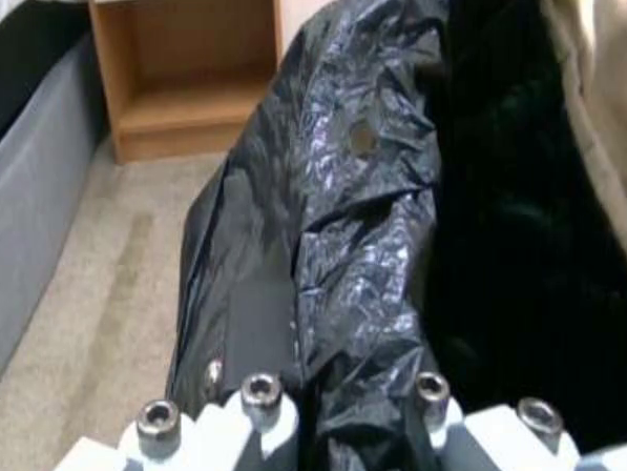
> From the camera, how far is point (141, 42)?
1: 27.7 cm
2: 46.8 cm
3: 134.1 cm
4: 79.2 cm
3
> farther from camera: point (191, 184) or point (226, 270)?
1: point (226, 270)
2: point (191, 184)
2
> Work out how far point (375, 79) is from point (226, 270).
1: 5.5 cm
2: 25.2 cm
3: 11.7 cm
1
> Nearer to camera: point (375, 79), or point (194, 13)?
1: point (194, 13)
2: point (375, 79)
2
